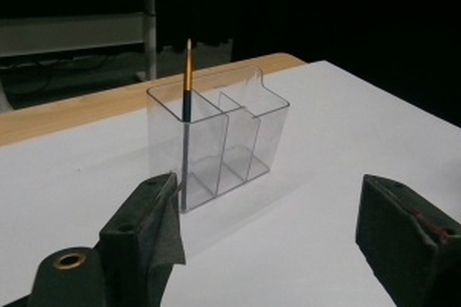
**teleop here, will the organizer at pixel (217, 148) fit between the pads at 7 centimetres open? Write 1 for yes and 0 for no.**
0

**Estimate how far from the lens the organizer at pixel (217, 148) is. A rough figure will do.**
29 centimetres

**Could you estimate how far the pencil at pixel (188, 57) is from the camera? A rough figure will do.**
28 centimetres

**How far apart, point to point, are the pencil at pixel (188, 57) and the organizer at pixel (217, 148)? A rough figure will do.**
8 centimetres

